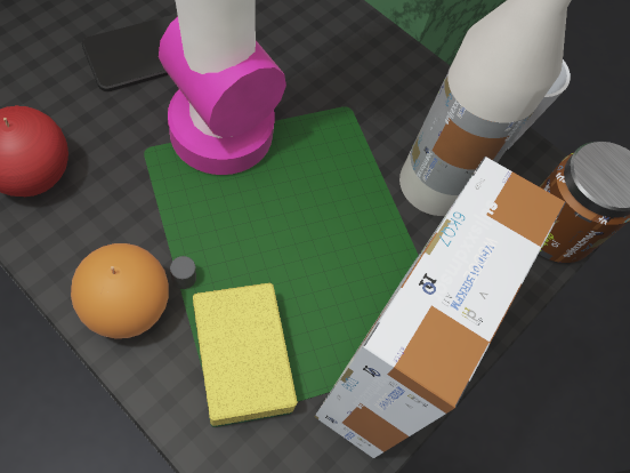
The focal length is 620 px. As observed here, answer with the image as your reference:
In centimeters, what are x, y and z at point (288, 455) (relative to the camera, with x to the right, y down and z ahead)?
(-2.2, 18.0, 50.6)

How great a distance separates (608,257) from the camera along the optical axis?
68.99 inches

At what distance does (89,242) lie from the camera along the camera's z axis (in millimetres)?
567

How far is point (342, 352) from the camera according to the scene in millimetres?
552

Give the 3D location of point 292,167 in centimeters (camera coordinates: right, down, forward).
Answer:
(-2.3, -7.1, 63.5)

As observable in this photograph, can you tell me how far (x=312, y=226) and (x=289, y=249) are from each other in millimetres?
34

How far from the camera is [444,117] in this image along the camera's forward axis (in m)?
0.53

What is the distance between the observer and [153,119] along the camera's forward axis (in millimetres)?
641

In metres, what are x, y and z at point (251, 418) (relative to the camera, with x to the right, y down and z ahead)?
(-0.052, 0.149, 0.503)

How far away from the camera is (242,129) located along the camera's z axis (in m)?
0.57

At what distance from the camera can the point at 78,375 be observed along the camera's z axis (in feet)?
4.59

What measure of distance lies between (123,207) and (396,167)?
28.1 cm

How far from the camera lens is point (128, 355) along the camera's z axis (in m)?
0.52

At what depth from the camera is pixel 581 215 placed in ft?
1.82

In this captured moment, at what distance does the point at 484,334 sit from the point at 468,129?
8.38 inches

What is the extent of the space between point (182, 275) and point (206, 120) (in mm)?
138

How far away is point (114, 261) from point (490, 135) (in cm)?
32.0
